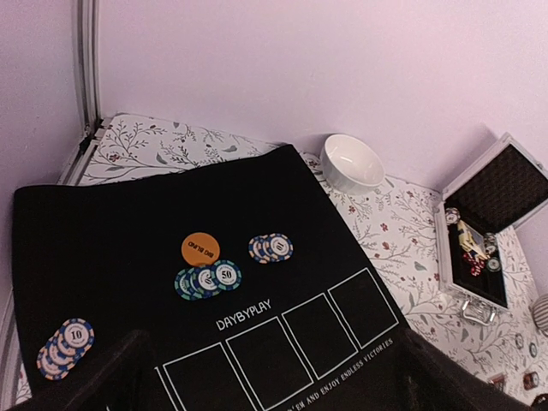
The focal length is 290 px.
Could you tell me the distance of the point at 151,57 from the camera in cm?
37.9

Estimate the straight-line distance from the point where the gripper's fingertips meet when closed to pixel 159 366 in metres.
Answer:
0.24

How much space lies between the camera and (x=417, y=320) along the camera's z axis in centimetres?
39.9

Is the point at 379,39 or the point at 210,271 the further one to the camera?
the point at 379,39

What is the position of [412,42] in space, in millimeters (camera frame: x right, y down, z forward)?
(212, -239, 357)

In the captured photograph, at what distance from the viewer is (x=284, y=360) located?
308mm

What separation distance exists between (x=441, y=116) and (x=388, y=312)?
14.13 inches

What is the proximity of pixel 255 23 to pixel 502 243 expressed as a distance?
79.5 centimetres

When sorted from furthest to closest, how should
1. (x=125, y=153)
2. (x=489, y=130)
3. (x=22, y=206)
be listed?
(x=489, y=130), (x=125, y=153), (x=22, y=206)

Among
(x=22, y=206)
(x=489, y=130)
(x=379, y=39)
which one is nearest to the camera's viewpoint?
(x=22, y=206)

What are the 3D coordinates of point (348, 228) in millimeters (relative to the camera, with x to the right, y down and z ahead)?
(120, 40, 440)

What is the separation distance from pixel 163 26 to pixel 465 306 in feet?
2.27

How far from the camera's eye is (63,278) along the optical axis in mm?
271

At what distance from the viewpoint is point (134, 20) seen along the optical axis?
0.33 m

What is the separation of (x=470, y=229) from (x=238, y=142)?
0.53 m

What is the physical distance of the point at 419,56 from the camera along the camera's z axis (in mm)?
375

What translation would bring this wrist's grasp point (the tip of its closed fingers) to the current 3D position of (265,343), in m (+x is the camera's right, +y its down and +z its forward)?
(-0.006, 0.114, 0.220)

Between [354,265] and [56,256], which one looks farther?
[354,265]

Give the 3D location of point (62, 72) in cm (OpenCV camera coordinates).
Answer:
(-29.8, -18.5, 31.5)

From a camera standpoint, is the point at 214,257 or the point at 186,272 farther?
the point at 214,257

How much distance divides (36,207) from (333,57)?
45.5cm

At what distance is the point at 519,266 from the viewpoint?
59.4 cm

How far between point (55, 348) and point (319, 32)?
509 millimetres

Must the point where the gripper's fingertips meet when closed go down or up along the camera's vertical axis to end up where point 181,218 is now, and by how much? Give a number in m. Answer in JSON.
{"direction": "up", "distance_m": 0.030}

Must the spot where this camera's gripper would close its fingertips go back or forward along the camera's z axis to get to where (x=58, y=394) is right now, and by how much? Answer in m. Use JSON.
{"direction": "back", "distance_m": 0.045}

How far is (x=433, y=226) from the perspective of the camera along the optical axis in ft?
1.80

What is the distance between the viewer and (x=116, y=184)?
0.37 m
